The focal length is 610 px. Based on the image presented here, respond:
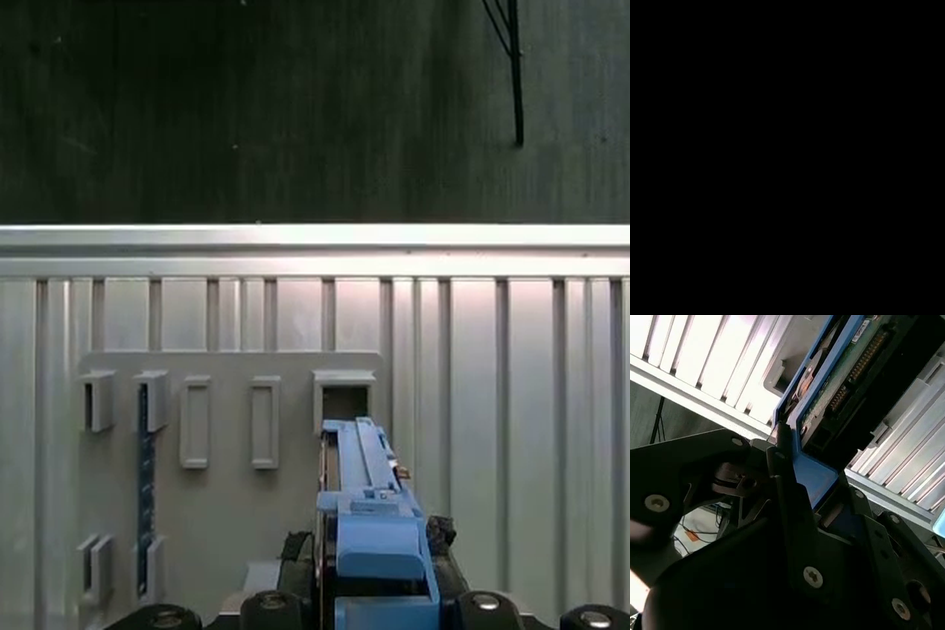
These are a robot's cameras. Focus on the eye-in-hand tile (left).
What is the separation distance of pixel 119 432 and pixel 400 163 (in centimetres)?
95.8

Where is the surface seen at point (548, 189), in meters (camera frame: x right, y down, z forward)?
(0.479, -0.258, 1.221)

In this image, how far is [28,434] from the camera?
1.362 ft

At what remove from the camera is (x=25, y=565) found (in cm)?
41.5

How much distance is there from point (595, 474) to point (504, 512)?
0.068 metres

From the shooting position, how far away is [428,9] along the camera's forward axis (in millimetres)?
1228

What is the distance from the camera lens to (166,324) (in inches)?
16.29

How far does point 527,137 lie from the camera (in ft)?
4.014

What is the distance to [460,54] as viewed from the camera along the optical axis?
1.226m

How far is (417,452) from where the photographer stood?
41.2cm

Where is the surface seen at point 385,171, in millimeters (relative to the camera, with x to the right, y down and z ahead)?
(145, -294, 1226)

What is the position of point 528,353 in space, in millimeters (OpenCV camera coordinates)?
(147, 27, 411)

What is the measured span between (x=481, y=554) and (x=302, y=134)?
0.989 meters

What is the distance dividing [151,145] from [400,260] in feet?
3.177

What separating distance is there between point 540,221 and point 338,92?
0.493 meters

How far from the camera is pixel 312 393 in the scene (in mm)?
403

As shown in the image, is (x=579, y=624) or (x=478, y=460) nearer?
(x=579, y=624)

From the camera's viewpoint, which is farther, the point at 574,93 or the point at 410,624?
the point at 574,93

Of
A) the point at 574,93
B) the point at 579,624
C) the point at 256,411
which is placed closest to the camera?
the point at 579,624

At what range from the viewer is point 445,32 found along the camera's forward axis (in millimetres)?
1227

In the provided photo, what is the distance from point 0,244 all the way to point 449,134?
39.36 inches

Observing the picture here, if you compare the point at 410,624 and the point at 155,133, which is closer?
the point at 410,624

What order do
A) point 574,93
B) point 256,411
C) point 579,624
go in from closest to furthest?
point 579,624 → point 256,411 → point 574,93
